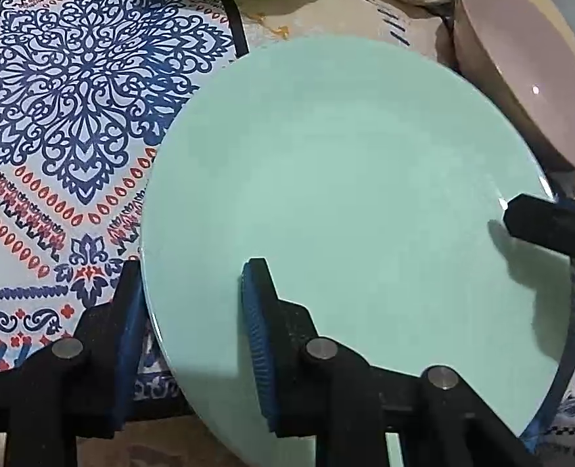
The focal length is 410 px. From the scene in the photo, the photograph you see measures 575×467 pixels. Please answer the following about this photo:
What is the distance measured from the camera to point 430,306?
0.149 metres

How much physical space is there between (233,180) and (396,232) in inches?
2.65

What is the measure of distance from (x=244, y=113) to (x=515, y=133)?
14.4 cm

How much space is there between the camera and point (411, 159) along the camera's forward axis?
0.170m

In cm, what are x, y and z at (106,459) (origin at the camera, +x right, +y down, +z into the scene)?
(-5.5, 7.9, 11.1)

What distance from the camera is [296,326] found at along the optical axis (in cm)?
9.3

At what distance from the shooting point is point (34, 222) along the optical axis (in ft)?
0.444

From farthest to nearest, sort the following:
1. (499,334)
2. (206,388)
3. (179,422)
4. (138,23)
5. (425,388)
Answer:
(138,23) → (499,334) → (179,422) → (206,388) → (425,388)

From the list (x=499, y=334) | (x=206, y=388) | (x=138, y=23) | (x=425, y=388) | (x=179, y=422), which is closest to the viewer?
(x=425, y=388)

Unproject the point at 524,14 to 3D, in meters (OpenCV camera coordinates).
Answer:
(0.200, -0.156, 0.246)

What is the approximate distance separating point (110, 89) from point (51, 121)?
0.100 feet

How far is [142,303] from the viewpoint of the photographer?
99mm

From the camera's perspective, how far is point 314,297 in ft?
0.443

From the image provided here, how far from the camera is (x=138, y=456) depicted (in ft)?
0.378

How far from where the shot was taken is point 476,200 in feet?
0.575

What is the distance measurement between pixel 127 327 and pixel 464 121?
0.174 m

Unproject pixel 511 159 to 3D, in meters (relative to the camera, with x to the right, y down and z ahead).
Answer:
(0.117, -0.032, 0.182)

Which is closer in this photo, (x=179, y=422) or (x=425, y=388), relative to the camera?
(x=425, y=388)

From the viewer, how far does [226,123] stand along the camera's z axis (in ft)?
0.445

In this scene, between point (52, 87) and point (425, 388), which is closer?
point (425, 388)

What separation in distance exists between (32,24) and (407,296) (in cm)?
22.9

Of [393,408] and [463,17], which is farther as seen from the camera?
[463,17]

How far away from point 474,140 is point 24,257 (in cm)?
20.6
